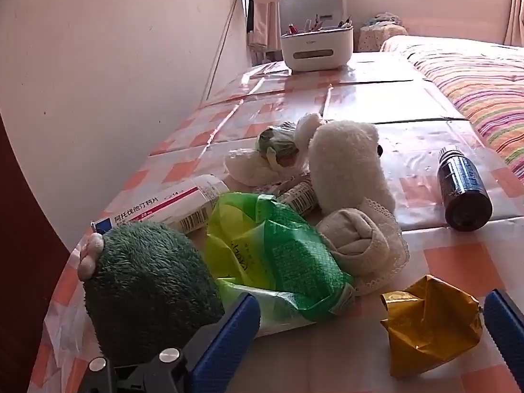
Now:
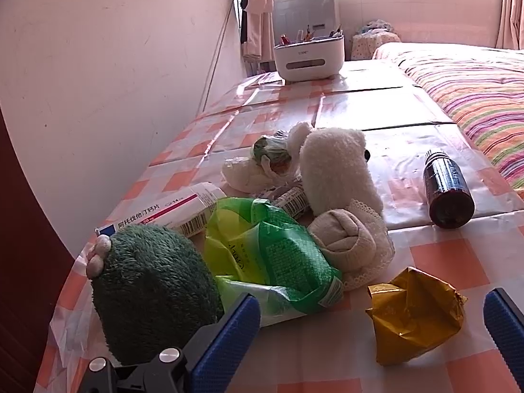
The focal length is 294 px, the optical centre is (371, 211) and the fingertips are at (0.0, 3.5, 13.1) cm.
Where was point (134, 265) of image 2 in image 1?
[129, 268]
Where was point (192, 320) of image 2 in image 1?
[193, 328]
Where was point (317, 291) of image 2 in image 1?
[328, 299]
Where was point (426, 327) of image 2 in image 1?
[443, 339]
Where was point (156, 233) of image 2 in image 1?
[152, 233]
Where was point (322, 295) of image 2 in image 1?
[333, 303]
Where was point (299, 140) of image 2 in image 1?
[308, 133]
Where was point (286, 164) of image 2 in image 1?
[293, 157]
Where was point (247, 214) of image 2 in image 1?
[252, 211]
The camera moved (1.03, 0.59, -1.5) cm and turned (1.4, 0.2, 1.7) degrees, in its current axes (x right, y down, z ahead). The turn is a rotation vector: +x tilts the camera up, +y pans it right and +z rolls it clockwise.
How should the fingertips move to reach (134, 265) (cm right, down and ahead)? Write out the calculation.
In image 1: (129, 268)
Lens distortion: too large to triangulate
Depth by eye ≈ 13.3 cm
Right of the camera ≈ -14.4 cm
Down from the camera ≈ 3.3 cm
From the fingertips = (right, down, depth) - fingertips = (-14.4, 3.3, 13.3) - (0.0, 3.5, 13.1) = (-14.4, -0.2, 0.2) cm
Would closing now pinch that exact spot? no
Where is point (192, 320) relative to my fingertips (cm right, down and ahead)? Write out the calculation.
In image 1: (193, 328)
Lens distortion: too large to triangulate
Depth by eye ≈ 14.6 cm
Right of the camera ≈ -10.9 cm
Down from the camera ≈ 6.7 cm
From the fingertips = (right, down, depth) - fingertips = (-10.9, 6.7, 14.6) - (0.0, 3.5, 13.1) = (-10.9, 3.2, 1.5) cm
Would closing now pinch that exact spot? no
